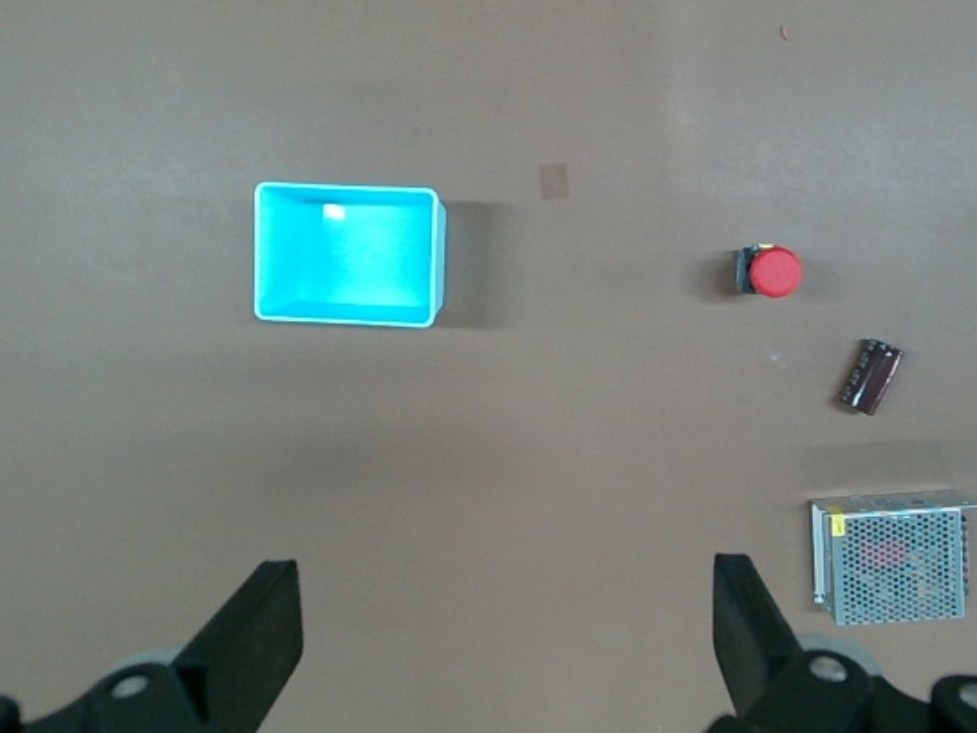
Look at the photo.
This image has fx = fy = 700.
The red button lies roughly 16.2 inches from the fingertips.
